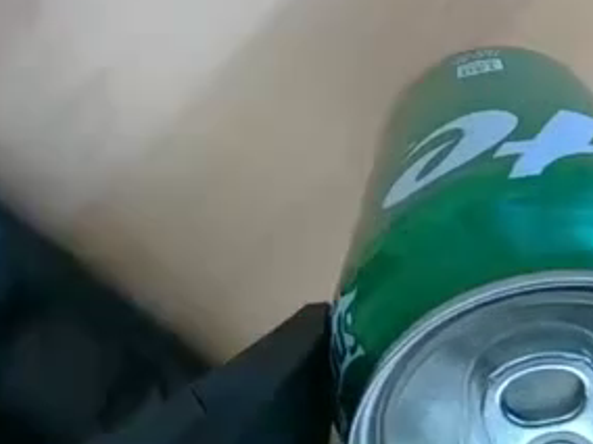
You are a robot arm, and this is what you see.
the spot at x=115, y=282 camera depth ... 24.7cm
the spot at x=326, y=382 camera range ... 9.5cm
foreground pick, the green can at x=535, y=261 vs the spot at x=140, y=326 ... The green can at x=535, y=261
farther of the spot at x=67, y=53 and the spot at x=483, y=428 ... The spot at x=67, y=53
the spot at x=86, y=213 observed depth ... 23.8cm
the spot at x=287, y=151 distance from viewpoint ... 22.2cm
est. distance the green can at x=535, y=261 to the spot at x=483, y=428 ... 2.2cm
